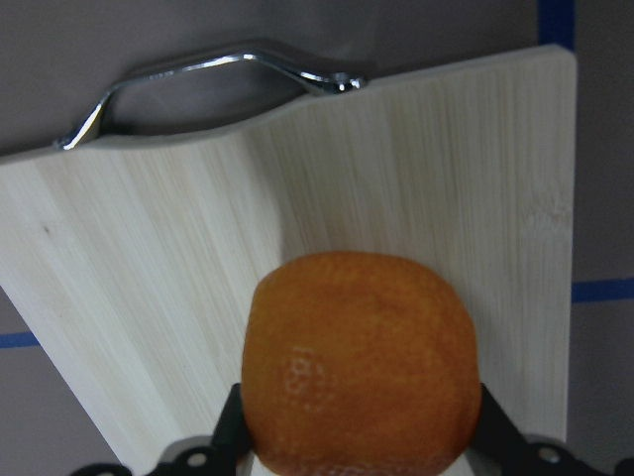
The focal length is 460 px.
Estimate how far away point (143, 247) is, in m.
0.188
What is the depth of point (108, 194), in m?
0.179
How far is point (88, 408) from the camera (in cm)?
25.1
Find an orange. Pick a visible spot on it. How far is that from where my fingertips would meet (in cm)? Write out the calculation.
Where the fingertips would meet: pixel (355, 404), depth ≈ 16.0 cm
Orange: pixel (362, 381), depth ≈ 11.2 cm
Ahead = object depth - fingertip depth = 11.2 - 16.0 = -4.8 cm
Right of the fingertips ≈ -0.2 cm
Down from the fingertips ≈ -2.3 cm
Distance = √(ahead² + right² + down²) = √((-4.8)² + (-0.2)² + (-2.3)²) = 5.3 cm
